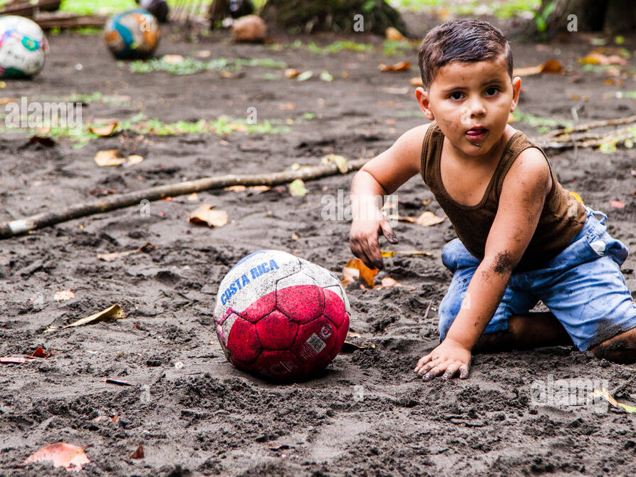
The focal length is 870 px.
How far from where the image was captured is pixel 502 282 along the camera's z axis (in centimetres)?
262

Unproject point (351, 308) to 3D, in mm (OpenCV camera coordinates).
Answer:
(127, 264, 3260)

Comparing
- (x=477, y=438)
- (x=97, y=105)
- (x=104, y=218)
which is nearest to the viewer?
(x=477, y=438)

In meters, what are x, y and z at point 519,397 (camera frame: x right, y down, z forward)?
(0.57, 0.45, 2.43)

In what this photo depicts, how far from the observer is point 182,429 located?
2273 mm

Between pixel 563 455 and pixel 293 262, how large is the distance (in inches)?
41.4

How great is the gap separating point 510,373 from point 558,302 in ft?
1.18

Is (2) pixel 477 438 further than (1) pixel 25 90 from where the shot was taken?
No

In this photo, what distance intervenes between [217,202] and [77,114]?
2026mm

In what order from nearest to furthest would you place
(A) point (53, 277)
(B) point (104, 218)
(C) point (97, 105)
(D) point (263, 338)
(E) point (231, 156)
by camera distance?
(D) point (263, 338) → (A) point (53, 277) → (B) point (104, 218) → (E) point (231, 156) → (C) point (97, 105)

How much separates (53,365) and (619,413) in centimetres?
166

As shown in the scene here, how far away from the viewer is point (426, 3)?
434 inches

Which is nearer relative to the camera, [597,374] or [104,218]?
[597,374]

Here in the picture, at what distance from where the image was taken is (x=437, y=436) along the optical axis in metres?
2.22

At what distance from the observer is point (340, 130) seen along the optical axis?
5663 millimetres

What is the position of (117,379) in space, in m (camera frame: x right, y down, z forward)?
(-0.58, 0.41, 2.55)

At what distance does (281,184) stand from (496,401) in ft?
8.04

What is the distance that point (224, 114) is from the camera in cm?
611

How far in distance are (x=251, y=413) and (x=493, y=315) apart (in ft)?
2.70

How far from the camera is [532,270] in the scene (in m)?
2.91

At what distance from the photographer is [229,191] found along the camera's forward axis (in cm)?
459

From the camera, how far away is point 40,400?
241 cm

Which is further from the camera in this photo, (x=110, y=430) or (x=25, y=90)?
(x=25, y=90)
